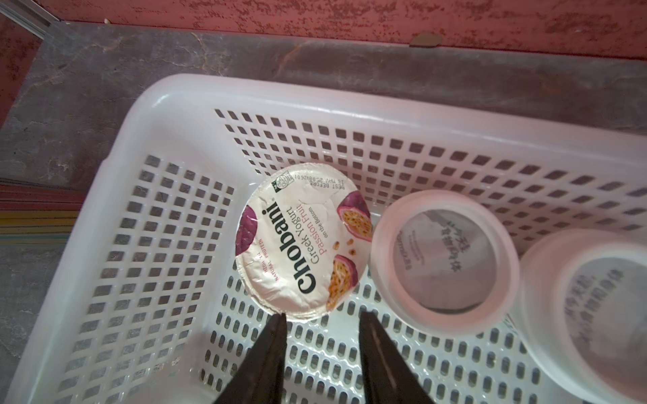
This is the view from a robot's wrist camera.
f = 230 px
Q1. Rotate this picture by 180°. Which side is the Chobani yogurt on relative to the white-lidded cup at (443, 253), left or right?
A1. Right.

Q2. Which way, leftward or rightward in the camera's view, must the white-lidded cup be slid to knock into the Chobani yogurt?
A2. Leftward.

